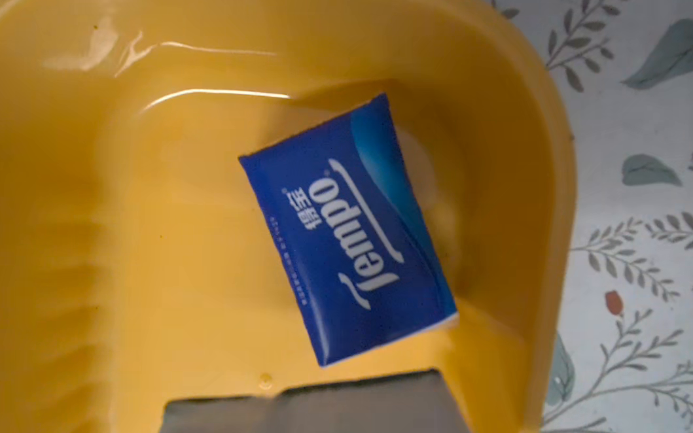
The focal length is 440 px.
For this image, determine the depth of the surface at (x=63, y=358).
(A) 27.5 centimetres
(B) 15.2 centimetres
B
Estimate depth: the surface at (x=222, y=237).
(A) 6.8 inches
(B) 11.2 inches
A
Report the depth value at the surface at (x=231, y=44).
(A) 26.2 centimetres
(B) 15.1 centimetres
B
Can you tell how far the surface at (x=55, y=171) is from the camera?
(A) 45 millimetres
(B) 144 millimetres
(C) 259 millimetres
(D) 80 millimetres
B
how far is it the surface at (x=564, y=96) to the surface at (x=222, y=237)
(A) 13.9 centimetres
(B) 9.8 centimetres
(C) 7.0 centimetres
A
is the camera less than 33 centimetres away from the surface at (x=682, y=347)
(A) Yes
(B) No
A
